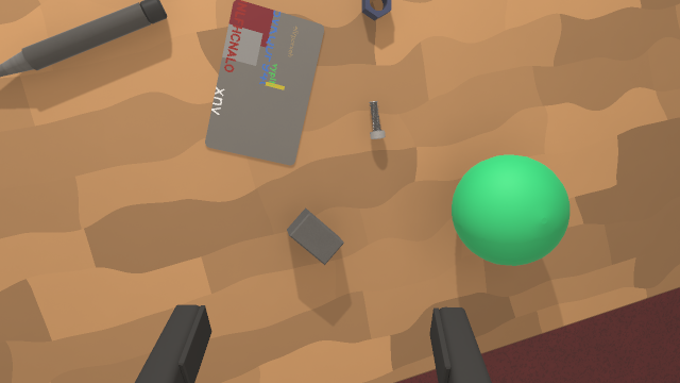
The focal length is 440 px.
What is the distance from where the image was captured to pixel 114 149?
0.811 feet

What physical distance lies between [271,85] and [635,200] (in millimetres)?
276

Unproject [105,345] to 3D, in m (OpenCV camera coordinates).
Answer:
(-0.139, 0.091, 0.261)

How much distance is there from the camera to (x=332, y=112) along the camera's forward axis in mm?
269

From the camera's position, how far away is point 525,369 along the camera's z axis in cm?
107.3

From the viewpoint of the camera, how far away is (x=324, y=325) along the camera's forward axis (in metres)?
0.287

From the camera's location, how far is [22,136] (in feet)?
0.778

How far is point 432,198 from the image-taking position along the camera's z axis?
291 mm

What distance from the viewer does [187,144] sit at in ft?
0.836

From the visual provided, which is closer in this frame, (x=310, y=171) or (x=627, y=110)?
(x=310, y=171)

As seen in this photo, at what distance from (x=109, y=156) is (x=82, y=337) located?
108 millimetres

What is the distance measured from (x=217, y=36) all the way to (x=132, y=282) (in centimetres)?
15.2

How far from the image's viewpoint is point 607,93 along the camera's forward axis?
30.7 cm

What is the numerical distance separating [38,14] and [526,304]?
0.353 metres

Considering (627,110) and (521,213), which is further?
(627,110)

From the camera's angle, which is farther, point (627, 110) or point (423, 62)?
point (627, 110)

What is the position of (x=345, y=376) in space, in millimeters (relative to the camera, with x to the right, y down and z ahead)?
(4, 124, 295)
